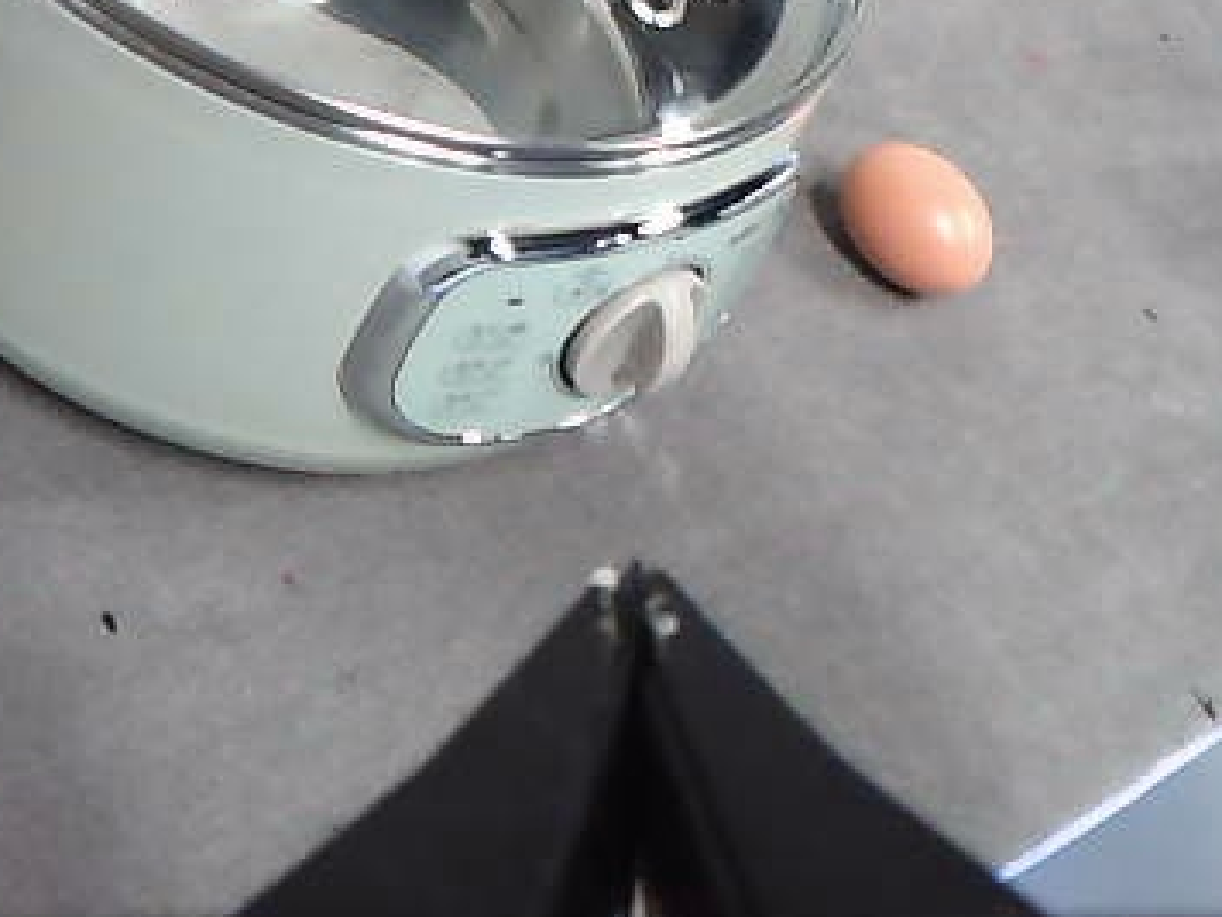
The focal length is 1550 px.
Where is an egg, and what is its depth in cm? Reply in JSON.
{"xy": [918, 214], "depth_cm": 52.1}
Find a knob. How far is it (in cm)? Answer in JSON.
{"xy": [633, 345], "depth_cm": 35.6}
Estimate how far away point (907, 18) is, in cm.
64.0
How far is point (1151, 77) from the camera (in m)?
0.685
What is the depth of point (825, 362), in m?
0.503
